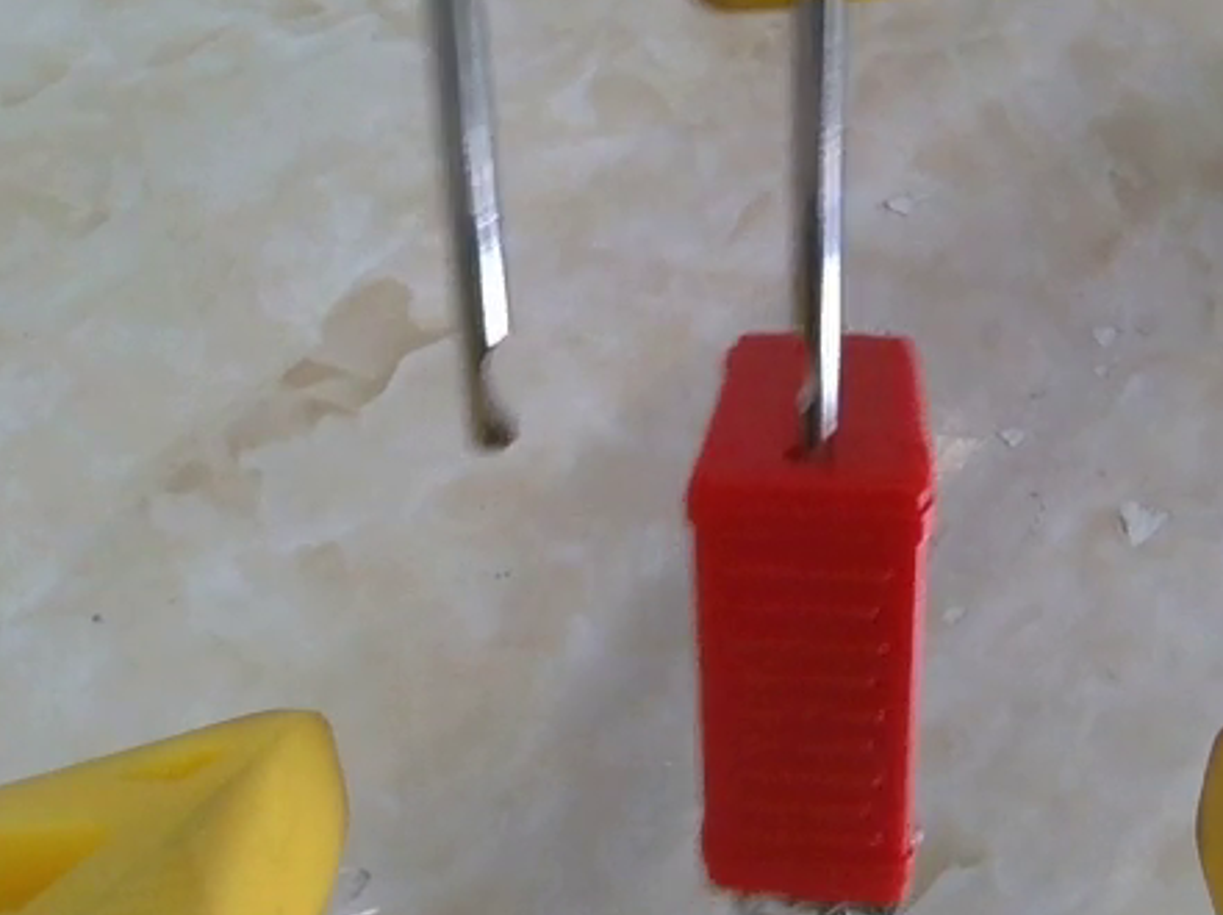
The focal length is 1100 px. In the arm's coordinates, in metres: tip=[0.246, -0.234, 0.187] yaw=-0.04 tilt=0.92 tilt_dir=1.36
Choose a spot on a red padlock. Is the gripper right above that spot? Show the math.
Red padlock: at (813, 619)
Spot straight below the gripper: (752, 784)
Offset right in the image ~ 0.002 m
Offset up in the image ~ 0.013 m
Image right, in the arm's axes = (cos(yaw), sin(yaw)) = (cos(-0.04), sin(-0.04)) = (0.999, -0.040)
Image up, in the arm's axes = (-sin(yaw), cos(yaw)) = (0.040, 0.999)
Move = offset right * image right + offset up * image up = 0.002 * (0.999, -0.040) + 0.013 * (0.040, 0.999) = (0.003, 0.013) m
Target = tip + move = (0.246, -0.234) + (0.003, 0.013) = (0.249, -0.221) m
Length of the move = sqrt(0.003**2 + 0.013**2) = 0.013 m
Lined up (within 0.02 m)? 0.013 < 0.02, so yes
